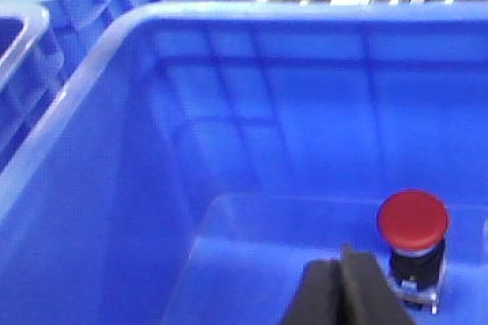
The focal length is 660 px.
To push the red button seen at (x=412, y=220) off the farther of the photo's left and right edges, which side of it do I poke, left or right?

right

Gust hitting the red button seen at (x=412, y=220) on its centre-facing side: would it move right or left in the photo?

right

